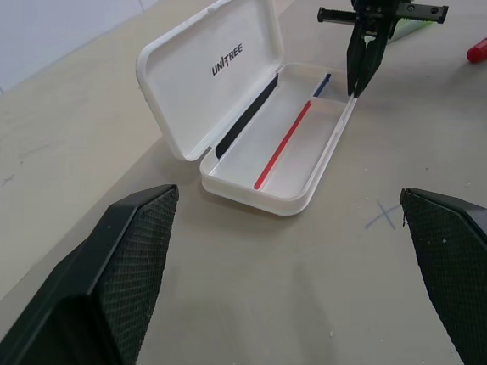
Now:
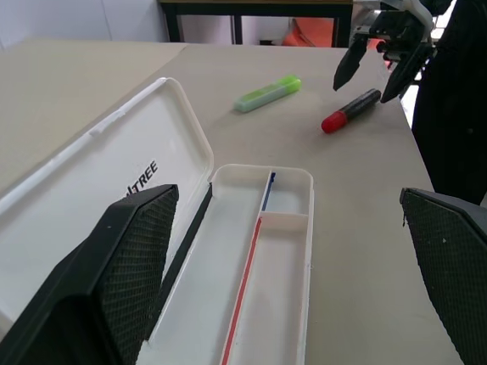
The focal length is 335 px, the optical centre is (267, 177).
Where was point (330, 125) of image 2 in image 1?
[477, 53]
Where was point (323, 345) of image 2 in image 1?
hidden
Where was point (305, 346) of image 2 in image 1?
hidden
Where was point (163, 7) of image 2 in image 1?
out of view
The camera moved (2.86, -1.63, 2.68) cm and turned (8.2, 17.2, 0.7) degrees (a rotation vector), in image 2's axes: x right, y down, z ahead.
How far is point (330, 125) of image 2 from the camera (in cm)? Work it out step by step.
In image 1: (477, 53)
Lens distortion: small
Without the rotation = (477, 53) rotated by (-8.2, -17.2, -0.7) degrees = (350, 115)
Disparity in x = 350 − 330 = 20 px
Pixels from centre = 350 − 267 = 83 px
Depth = (focal length × move right − pixels from centre × move ahead) / disparity = (335 × 2.86 − 83 × 2.68) / 20 = (958.1 − 222.44) / 20 = 735.66 / 20 = 36.8 cm
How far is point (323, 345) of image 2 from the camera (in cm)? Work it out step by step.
In image 1: hidden, so can't triangulate
Depth ≈ 16.4 cm
